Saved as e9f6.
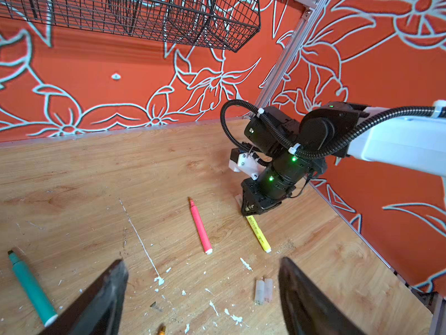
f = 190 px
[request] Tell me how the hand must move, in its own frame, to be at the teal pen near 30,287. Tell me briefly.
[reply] Travel 23.6 cm to the left, 17.7 cm down and 10.3 cm forward.
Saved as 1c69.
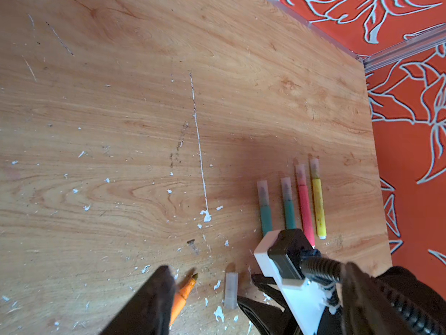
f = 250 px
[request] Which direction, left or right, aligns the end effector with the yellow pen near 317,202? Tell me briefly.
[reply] Looks like right.
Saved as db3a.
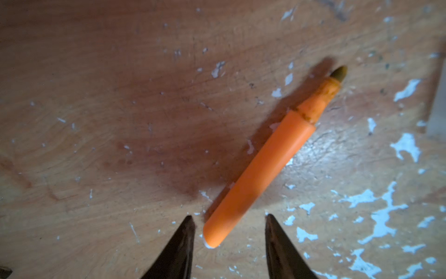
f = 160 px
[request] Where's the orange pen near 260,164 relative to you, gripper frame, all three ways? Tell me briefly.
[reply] 1.9 cm to the right, 3.6 cm up and 0.8 cm forward.
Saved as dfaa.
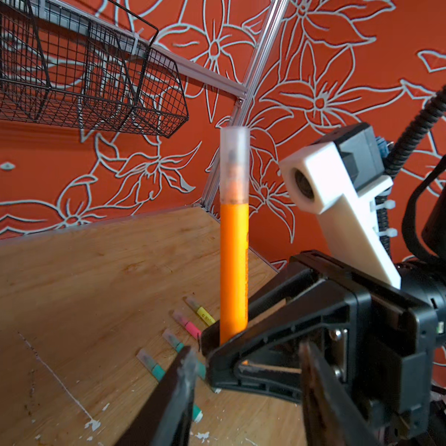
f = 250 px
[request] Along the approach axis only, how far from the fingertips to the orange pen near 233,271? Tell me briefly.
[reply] About 4.2 cm.
